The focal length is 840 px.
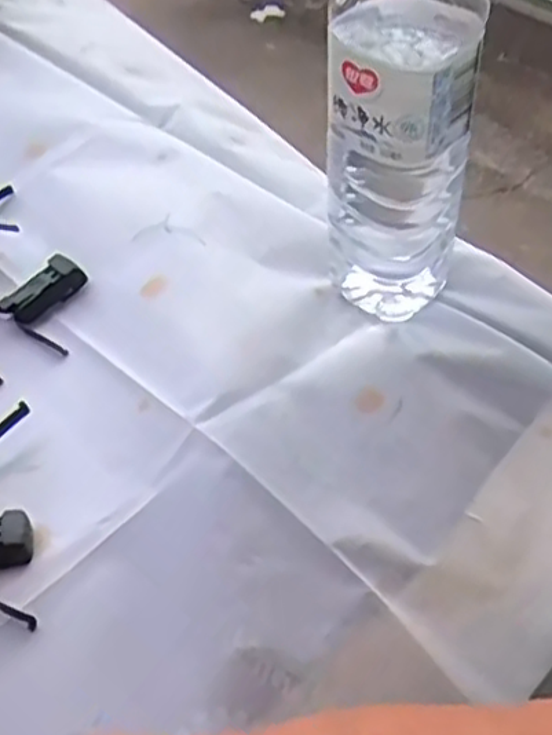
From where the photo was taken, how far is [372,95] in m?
0.36

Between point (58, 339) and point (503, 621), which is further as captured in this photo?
point (58, 339)

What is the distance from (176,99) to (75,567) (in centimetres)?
35.9

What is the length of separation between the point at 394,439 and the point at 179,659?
139 mm

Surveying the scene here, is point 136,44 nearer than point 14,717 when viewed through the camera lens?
No

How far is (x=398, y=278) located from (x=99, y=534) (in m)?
0.22

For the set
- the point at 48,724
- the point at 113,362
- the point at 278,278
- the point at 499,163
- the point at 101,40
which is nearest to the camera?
the point at 48,724

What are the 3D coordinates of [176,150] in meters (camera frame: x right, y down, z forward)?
(-0.063, -0.139, 0.541)

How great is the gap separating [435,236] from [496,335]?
2.55 inches

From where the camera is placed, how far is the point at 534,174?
61.82 inches

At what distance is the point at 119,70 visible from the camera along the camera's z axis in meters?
0.63

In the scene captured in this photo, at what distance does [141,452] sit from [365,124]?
180 millimetres

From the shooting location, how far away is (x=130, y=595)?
341 mm

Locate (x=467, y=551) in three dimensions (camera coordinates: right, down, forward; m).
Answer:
(0.083, 0.080, 0.359)

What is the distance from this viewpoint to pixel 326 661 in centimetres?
32.2

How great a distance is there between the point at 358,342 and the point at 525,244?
1110 millimetres

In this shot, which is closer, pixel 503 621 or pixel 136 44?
pixel 503 621

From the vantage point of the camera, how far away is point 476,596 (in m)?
0.35

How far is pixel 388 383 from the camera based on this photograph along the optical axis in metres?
0.41

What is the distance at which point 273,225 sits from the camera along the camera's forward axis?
1.622 ft

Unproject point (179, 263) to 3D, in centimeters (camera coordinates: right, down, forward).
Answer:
(-5.2, -5.7, 46.0)

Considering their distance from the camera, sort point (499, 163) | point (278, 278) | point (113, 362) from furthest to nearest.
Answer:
point (499, 163), point (278, 278), point (113, 362)

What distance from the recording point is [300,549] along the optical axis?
13.54 inches
